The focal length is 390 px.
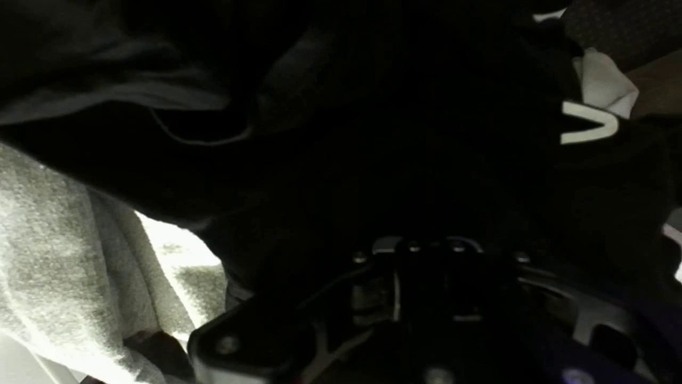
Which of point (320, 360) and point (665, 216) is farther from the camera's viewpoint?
point (665, 216)

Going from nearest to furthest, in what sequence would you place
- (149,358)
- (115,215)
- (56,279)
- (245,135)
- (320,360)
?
1. (320,360)
2. (245,135)
3. (56,279)
4. (115,215)
5. (149,358)

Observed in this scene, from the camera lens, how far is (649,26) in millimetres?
1002

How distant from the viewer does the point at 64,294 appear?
0.186 meters

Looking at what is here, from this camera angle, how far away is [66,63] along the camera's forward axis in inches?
4.48

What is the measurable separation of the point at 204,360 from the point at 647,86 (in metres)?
0.843

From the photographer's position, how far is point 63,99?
0.389 feet

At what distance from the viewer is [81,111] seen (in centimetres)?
14.0

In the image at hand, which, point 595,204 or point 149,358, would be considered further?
point 149,358

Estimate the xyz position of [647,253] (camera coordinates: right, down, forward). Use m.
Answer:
(0.125, 0.025, 0.162)

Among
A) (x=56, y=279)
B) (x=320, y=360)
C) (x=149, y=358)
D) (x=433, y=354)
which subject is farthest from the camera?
(x=149, y=358)

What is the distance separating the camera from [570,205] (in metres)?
0.156

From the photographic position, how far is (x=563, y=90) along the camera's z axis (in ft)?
0.524

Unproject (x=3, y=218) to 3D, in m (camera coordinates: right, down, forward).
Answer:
(-0.149, 0.011, 0.172)

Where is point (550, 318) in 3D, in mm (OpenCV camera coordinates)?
(47, 28, 89)

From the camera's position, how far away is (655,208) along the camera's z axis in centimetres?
15.5

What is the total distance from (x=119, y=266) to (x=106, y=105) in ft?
0.319

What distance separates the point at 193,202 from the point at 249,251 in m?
0.030

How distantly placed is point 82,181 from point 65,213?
3.1 cm

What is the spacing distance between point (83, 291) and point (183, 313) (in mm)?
52

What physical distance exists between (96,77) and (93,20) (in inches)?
0.65

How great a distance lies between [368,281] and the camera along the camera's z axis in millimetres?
119

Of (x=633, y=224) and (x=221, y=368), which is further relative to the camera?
(x=633, y=224)
